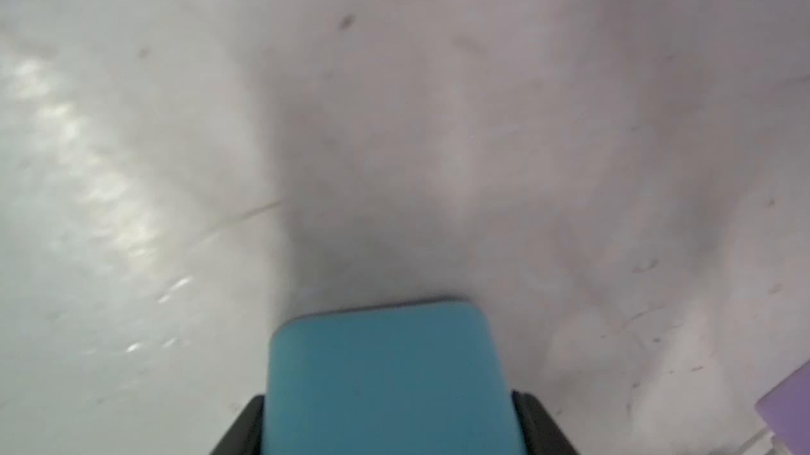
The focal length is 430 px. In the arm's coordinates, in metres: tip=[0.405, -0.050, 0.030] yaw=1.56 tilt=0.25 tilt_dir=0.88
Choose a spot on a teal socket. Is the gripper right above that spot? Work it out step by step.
Teal socket: pixel (384, 380)
Spot straight below the gripper: (398, 418)
Gap right in the image ≈ -0.003 m
Gap up in the image ≈ 0.019 m
Image right, in the arm's axes = (cos(yaw), sin(yaw)) = (cos(1.56), sin(1.56)) = (0.011, 1.000)
Image up, in the arm's axes = (-sin(yaw), cos(yaw)) = (-1.000, 0.011)
Move = gap right × image right + gap up × image up = -0.003 × (0.011, 1.000) + 0.019 × (-1.000, 0.011) = (-0.019, -0.003) m
Goal = tip + move = (0.405, -0.050) + (-0.019, -0.003) = (0.386, -0.053) m
Length of the move = √((-0.019)² + (-0.003)²) = 0.019 m
Lined up (within 0.02 m)? 0.019 < 0.02, so yes
